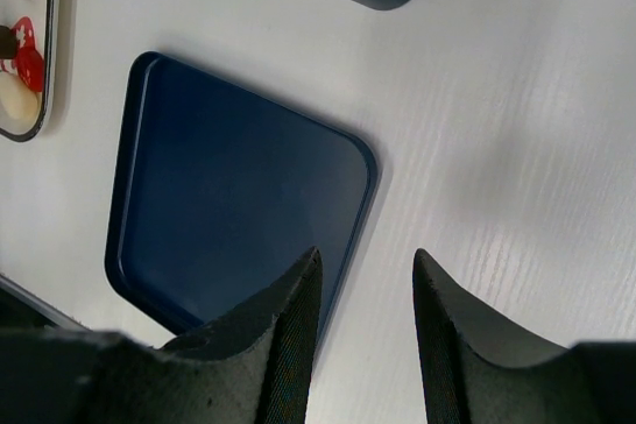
> Splitting the image down the middle and listing items per half, on which half's list, left or right, does the strawberry-print tray at (29, 18) not appear?
right
> Which direction, left or right, do you sweep the blue lid at (231, 183) to get it closer to the gripper, as the camera sees it?
right
